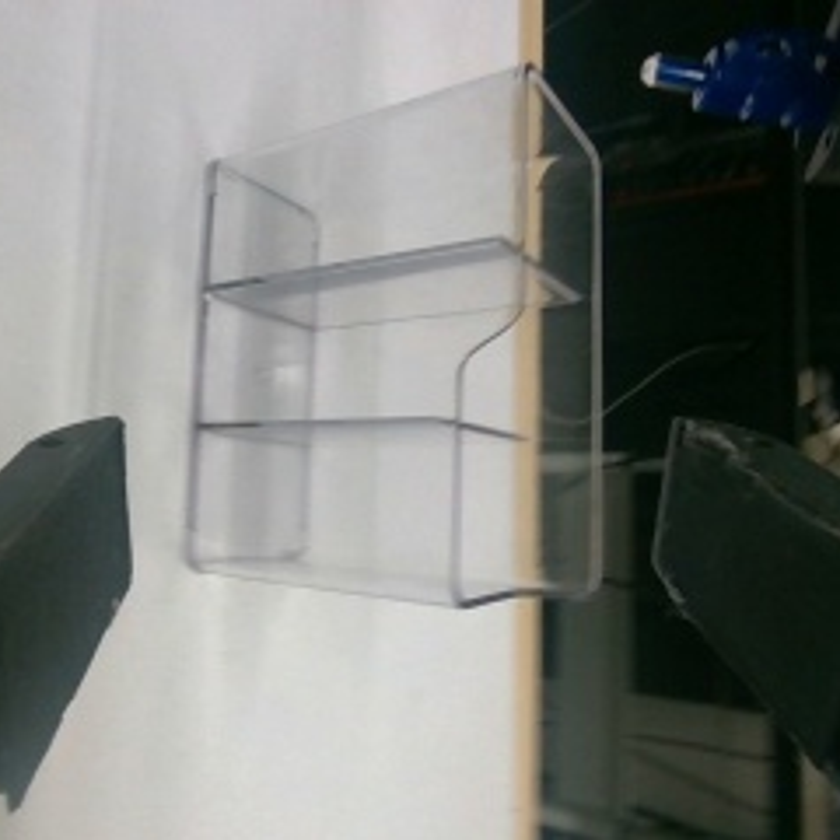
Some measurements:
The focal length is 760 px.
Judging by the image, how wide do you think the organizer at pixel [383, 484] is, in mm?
115 mm.
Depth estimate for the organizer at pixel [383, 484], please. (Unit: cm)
18.3 cm.
